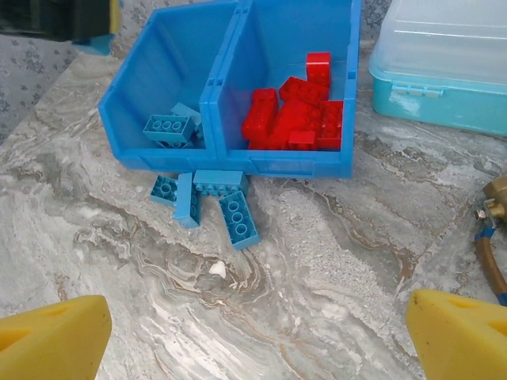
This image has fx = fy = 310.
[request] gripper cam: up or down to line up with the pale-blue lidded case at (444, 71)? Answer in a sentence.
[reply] For pointing at the pale-blue lidded case at (444, 71), the required shift in the wrist image is up.
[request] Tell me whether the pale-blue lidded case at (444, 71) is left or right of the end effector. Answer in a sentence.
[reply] Horizontally, the pale-blue lidded case at (444, 71) is offset from the gripper to the right.
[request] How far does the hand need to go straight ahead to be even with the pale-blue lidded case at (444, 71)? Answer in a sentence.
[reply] Along the gripper's pointing direction, the pale-blue lidded case at (444, 71) lies ahead of the fingertips by 27 cm.
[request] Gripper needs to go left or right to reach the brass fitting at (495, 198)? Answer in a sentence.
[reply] Horizontally, the brass fitting at (495, 198) is offset from the gripper to the right.
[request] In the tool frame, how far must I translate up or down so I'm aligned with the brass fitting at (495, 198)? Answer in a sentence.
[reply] For the arm to point straight at the brass fitting at (495, 198), its up/down shift in the gripper's own frame is 6 cm down.
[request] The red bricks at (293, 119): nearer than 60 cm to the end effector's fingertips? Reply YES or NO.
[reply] YES
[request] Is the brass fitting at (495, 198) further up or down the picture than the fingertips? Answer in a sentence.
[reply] In the picture, the brass fitting at (495, 198) appears further up.
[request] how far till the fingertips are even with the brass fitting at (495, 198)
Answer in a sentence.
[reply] The forward offset of the brass fitting at (495, 198) from the gripper's fingertips along the gripper's axis is 20 cm.
